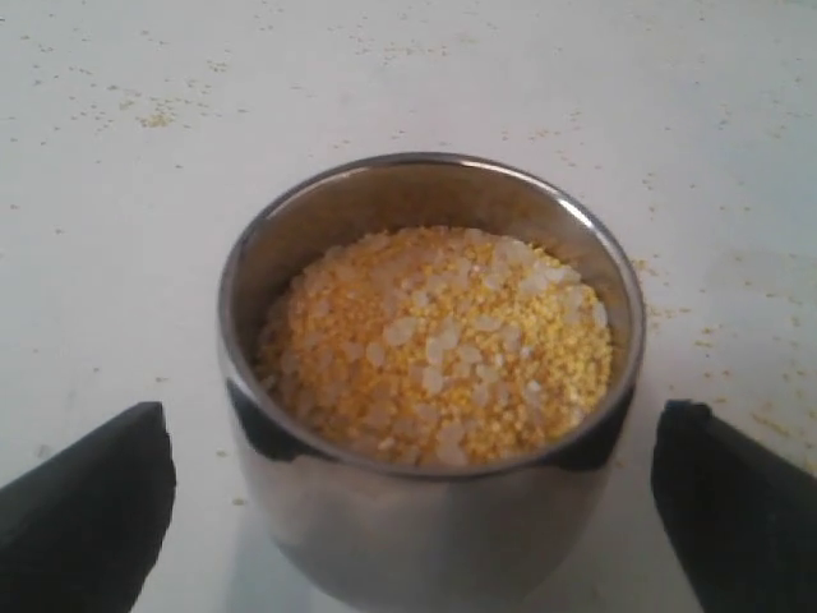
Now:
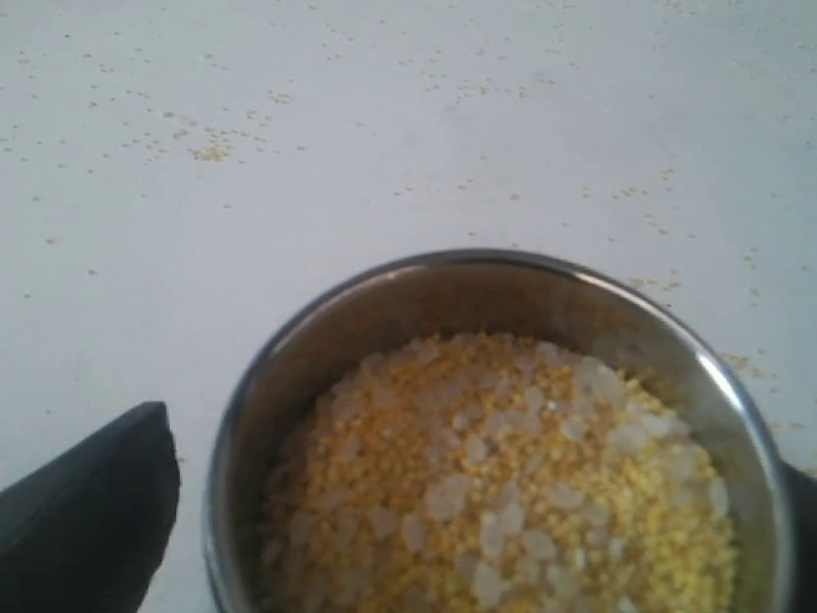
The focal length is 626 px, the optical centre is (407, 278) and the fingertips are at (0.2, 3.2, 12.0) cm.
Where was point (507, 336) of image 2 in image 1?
[442, 227]
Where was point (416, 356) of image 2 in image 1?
[370, 245]
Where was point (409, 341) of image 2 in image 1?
[363, 236]
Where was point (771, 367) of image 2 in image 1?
[665, 266]
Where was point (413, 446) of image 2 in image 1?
[371, 302]
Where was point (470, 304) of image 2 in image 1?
[410, 205]
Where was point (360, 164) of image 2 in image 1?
[301, 123]
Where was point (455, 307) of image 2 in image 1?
[398, 208]
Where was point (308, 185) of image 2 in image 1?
[255, 145]
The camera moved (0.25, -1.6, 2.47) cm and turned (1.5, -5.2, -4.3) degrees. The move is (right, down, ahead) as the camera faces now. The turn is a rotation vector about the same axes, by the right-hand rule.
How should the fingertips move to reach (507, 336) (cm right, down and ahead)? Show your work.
Match in image 1: (442, 227)
Lens distortion: small
Without the rotation = (442, 227) rotated by (-1.5, 5.2, 4.3) degrees = (502, 248)
Shift in y = 248 - 336 = -88 px
Pixels from centre = 248 - 278 = -30 px
Depth = (focal length * move down - pixels from centre * move ahead) / shift = (626 * (-1.6) - (-30) * 2.47) / (-88) = (-1001.6 - (-74.1)) / (-88) = -927.5 / (-88) = 10.5 cm
Right of the camera = (x - centre x) * depth / focal length = (507 - 407) * 10.5 / 626 = 1.7 cm
Down from the camera = (y - centre y) * depth / focal length = (336 - 278) * 10.5 / 626 = 1.0 cm
Offset = (right, down, depth) - fingertips = (1.7, 1.0, 10.5) - (0.2, 3.2, 12.0) = (1.5, -2.2, -1.5) cm
Between the fingers? no
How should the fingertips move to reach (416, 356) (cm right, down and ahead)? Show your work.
Match in image 1: (370, 245)
Lens distortion: small
Without the rotation = (370, 245) rotated by (-1.5, 5.2, 4.3) degrees = (429, 261)
Shift in y = 261 - 356 = -95 px
Pixels from centre = 261 - 278 = -17 px
Depth = (focal length * move down - pixels from centre * move ahead) / shift = (626 * (-1.6) - (-17) * 2.47) / (-95) = (-1001.6 - (-41.99)) / (-95) = -959.61 / (-95) = 10.1 cm
Right of the camera = (x - centre x) * depth / focal length = (416 - 407) * 10.1 / 626 = 0.1 cm
Down from the camera = (y - centre y) * depth / focal length = (356 - 278) * 10.1 / 626 = 1.3 cm
Offset = (right, down, depth) - fingertips = (0.1, 1.3, 10.1) - (0.2, 3.2, 12.0) = (-0.1, -1.9, -1.9) cm
Between the fingers? no
